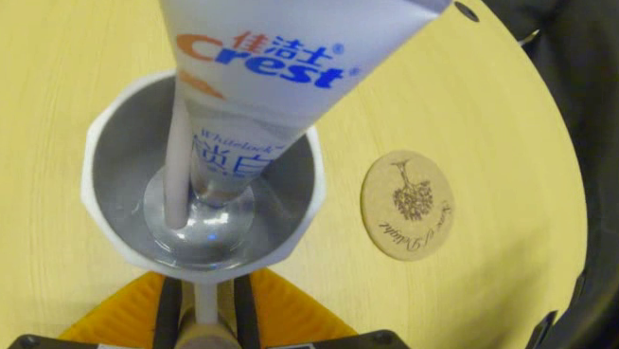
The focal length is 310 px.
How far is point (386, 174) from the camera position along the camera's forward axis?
240 mm

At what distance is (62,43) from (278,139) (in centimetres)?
27.2

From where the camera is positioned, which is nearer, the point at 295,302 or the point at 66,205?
the point at 295,302

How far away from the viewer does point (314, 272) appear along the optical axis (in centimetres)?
19.8

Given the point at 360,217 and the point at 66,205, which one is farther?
the point at 360,217

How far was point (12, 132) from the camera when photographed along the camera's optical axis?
0.148 meters

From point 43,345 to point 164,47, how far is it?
0.261 metres

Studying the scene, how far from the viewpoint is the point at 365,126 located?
254 millimetres

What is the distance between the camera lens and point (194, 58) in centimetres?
5.1

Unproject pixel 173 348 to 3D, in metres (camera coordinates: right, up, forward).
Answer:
(-0.038, -0.069, 0.079)

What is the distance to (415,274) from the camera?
0.225 m

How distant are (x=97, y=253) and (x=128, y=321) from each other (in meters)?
0.096

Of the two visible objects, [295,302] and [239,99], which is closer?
[239,99]

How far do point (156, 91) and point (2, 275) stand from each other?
0.620 feet

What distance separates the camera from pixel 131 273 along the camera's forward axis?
15.6 centimetres

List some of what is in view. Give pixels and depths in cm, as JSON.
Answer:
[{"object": "coaster", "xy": [408, 204], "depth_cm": 23.7}]

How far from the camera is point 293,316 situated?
105mm

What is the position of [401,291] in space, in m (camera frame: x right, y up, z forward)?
(0.079, -0.102, 0.215)
